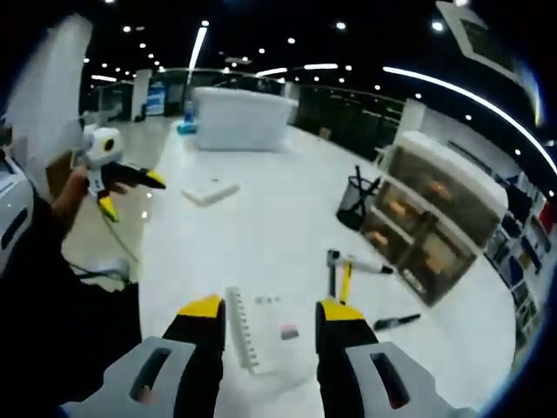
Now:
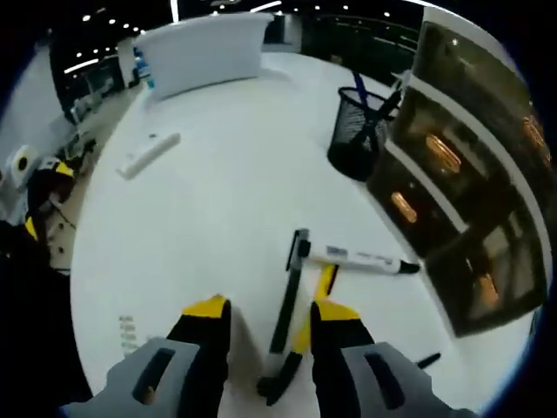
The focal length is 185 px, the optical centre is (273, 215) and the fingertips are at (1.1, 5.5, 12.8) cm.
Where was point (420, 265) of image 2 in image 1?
[393, 269]
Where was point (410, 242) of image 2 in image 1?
[386, 257]
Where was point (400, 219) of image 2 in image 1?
[379, 245]
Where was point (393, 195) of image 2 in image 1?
[374, 233]
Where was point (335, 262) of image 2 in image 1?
[351, 262]
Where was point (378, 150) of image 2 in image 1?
[365, 213]
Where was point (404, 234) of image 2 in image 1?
[382, 254]
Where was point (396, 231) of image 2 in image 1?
[378, 253]
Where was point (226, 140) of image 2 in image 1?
[274, 198]
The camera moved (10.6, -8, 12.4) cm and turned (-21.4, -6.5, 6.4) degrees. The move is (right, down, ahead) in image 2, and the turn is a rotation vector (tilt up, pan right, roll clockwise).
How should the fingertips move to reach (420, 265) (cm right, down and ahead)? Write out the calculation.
Same point in image 1: (393, 269)
Lens distortion: large, but it mostly cancels out here
With the camera's turn undone = (393, 269) rotated by (21.4, 6.5, -6.4) degrees = (424, 184)
Shift in y = 184 - 265 = -81 px
Pixels from centre = 184 - 215 = -31 px
Depth = (focal length * move down - pixels from centre * move ahead) / shift = (185 * (-8) - (-31) * 12.4) / (-81) = (-1480 - (-384.4)) / (-81) = -1095.6 / (-81) = 13.5 cm
Right of the camera ~ 14.6 cm
Down from the camera ~ 4.9 cm
Offset = (right, down, depth) - fingertips = (14.6, 4.9, 13.5) - (1.1, 5.5, 12.8) = (13.5, -0.6, 0.7) cm
Would closing now pinch that exact spot? no
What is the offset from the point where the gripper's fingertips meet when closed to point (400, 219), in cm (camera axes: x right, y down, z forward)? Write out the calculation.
Same point in image 1: (379, 245)
Lens distortion: too large to triangulate
Depth by eye ~ 15.5 cm
Right of the camera ~ 12.9 cm
Down from the camera ~ 0.3 cm
Offset = (right, down, depth) - fingertips = (12.9, 0.3, 15.5) - (1.1, 5.5, 12.8) = (11.8, -5.2, 2.7) cm
Would closing now pinch that exact spot? no
